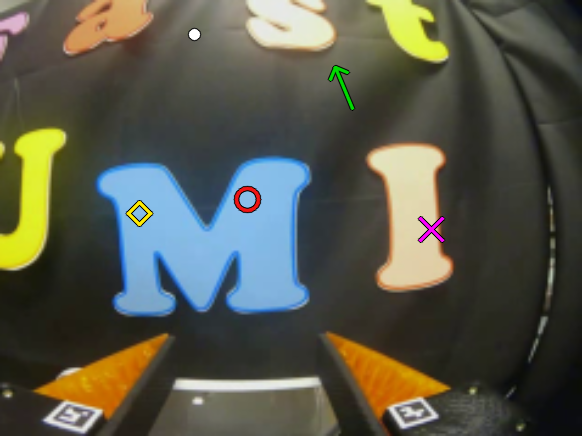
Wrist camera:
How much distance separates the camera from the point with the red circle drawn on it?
Roughly 44.8 cm

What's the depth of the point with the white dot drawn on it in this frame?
Roughly 44.8 cm

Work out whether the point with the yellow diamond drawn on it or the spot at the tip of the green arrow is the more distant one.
The spot at the tip of the green arrow

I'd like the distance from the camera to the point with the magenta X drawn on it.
Roughly 51.7 cm

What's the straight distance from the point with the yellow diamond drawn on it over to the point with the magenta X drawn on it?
Roughly 51.0 cm

